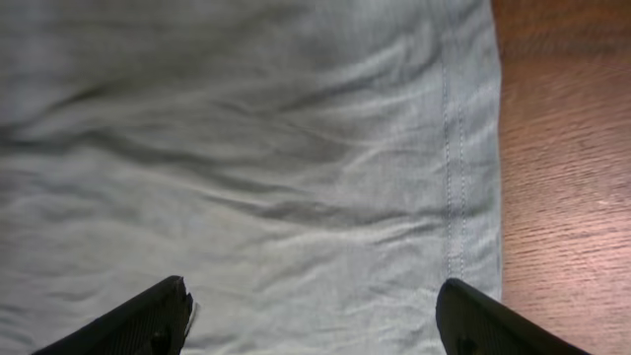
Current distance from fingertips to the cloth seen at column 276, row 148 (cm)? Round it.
About 8 cm from the cloth seen at column 276, row 148.
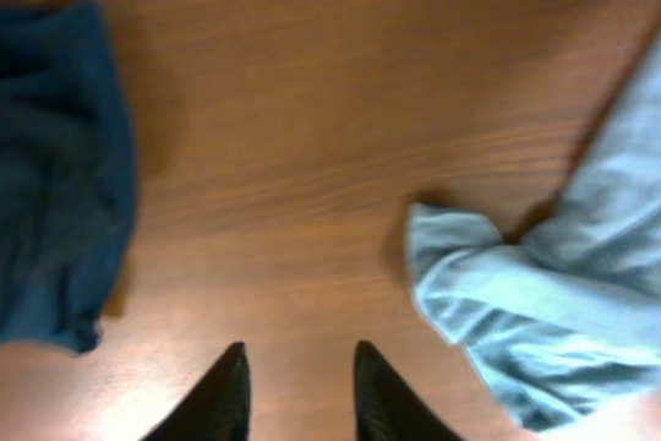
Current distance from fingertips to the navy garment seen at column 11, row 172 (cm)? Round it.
About 26 cm from the navy garment seen at column 11, row 172.
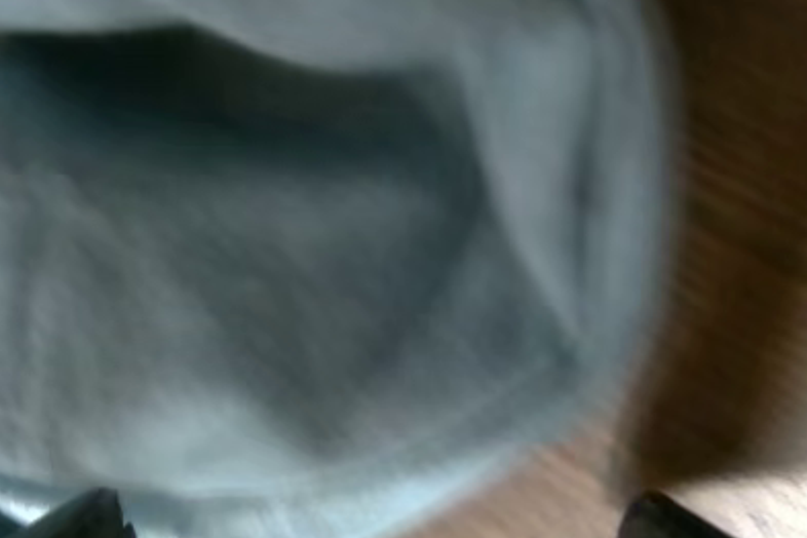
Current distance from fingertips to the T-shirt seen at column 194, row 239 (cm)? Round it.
About 5 cm from the T-shirt seen at column 194, row 239.
